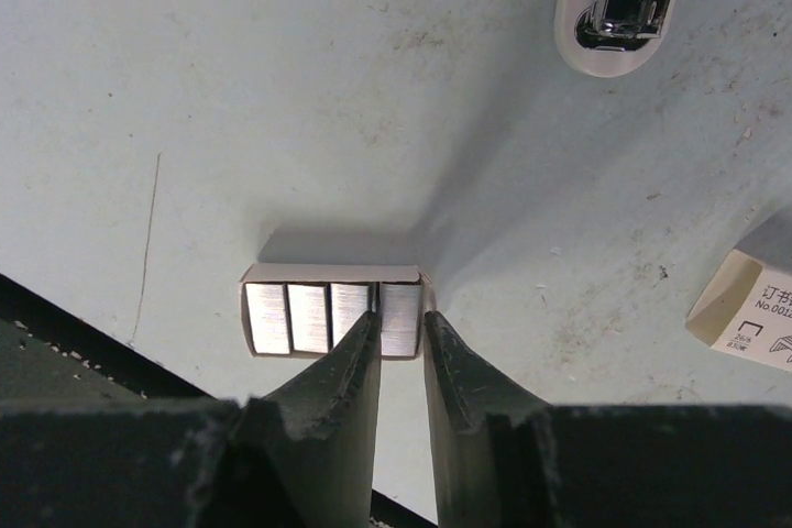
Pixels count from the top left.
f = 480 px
Where is the small cream box at x=784, y=326 left-right relative to the gripper fingers, and how far? [centimetres]
=> right by 11.8 centimeters
Checking: how far is the small cream box at x=784, y=326 from my camera right now? [centimetres]
=> ~14.4 centimeters
